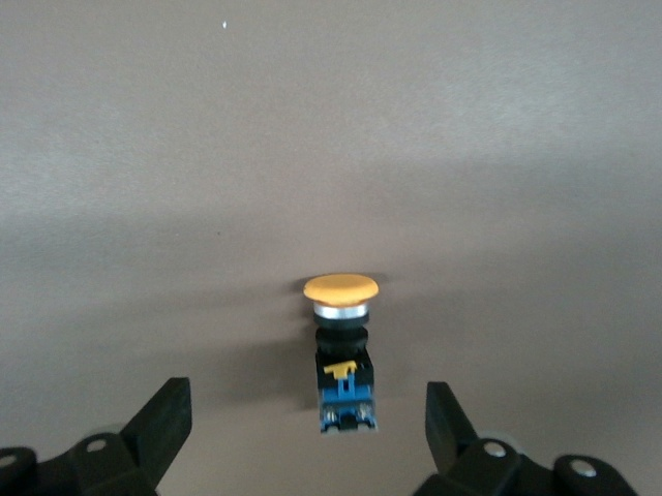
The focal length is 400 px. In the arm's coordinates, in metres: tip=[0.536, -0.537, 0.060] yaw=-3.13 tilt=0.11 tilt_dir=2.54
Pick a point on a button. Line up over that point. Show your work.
Button: pixel (341, 352)
Spot straight below the gripper: (305, 344)
Error right in the picture ≈ 0.017 m
Error up in the picture ≈ 0.007 m
Picture right, in the arm's axes = (cos(yaw), sin(yaw)) = (cos(-3.13), sin(-3.13)) = (-1.000, -0.012)
Picture up, in the arm's axes = (-sin(yaw), cos(yaw)) = (0.012, -1.000)
Move = error right * picture right + error up * picture up = 0.017 * (-1.000, -0.012) + 0.007 * (0.012, -1.000) = (-0.017, -0.007) m
New position = tip + move = (0.536, -0.537) + (-0.017, -0.007) = (0.519, -0.544) m
Distance to move = sqrt((-0.017)^2 + (-0.007)^2) = 0.018 m
Lined up before the move (within 0.02 m)? 0.018 < 0.02, so yes
